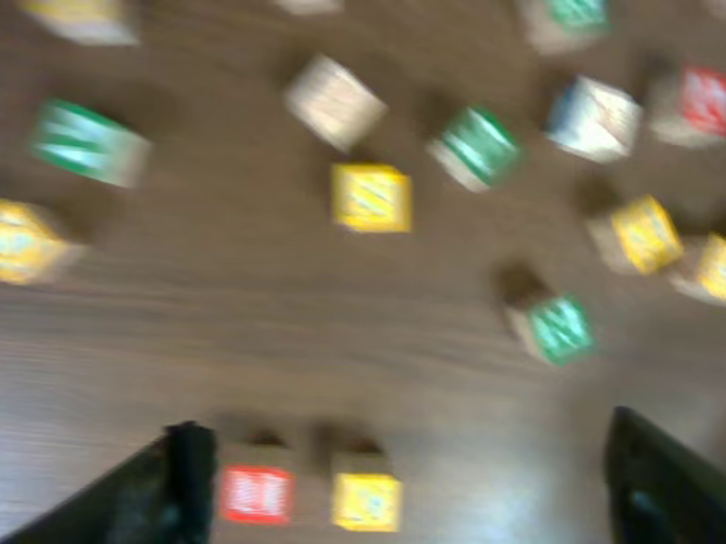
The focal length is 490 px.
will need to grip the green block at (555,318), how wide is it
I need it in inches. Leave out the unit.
1.3

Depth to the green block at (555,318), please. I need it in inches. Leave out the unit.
11.1

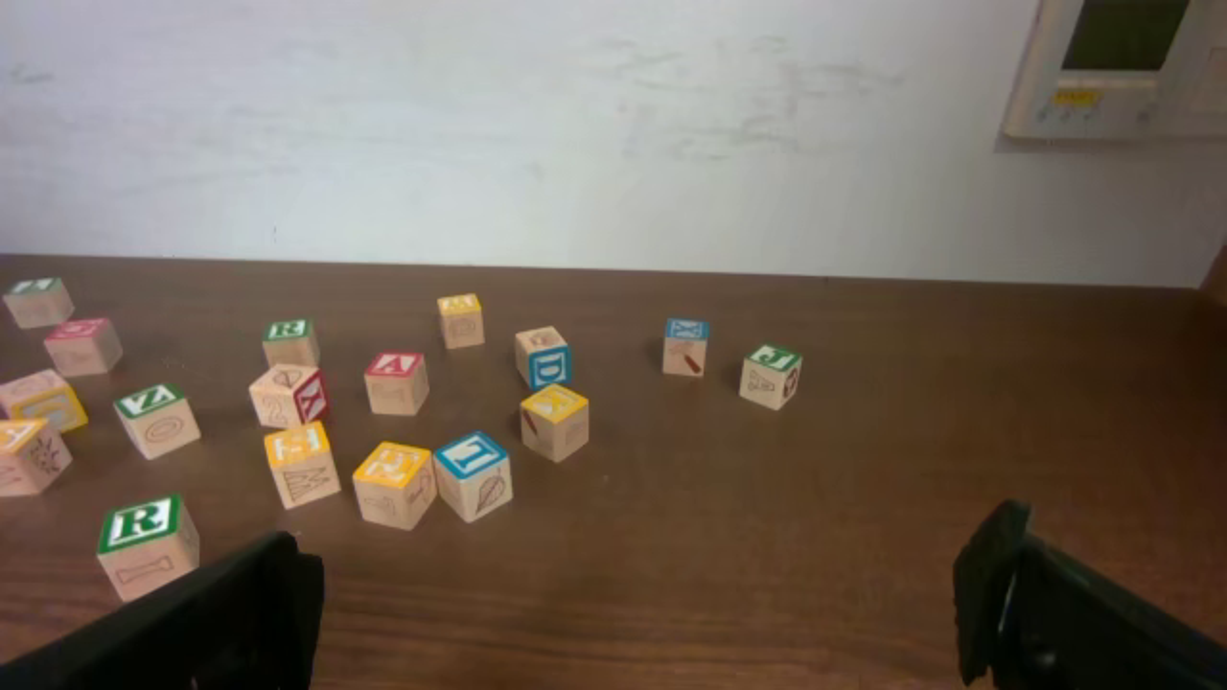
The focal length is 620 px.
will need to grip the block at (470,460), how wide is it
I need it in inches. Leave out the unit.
1.7

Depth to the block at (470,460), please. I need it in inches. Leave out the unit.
13.0

